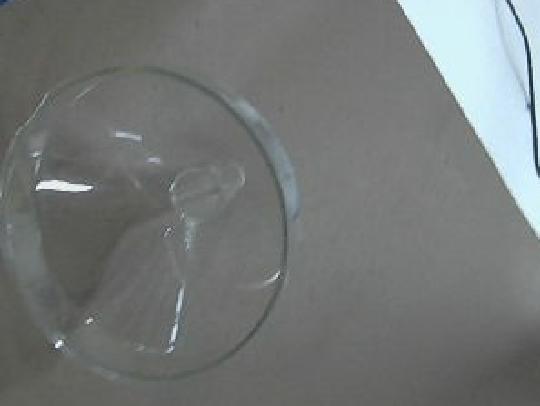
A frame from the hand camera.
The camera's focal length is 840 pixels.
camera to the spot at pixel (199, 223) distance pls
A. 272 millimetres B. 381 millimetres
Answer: B. 381 millimetres
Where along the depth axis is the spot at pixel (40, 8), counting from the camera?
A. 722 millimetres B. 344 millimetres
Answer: B. 344 millimetres
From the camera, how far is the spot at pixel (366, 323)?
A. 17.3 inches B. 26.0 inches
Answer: A. 17.3 inches
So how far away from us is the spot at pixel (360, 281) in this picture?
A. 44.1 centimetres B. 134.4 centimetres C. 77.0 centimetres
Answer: A. 44.1 centimetres
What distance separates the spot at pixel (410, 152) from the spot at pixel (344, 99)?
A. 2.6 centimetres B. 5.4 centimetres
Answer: B. 5.4 centimetres
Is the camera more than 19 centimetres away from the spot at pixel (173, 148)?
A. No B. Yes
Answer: B. Yes
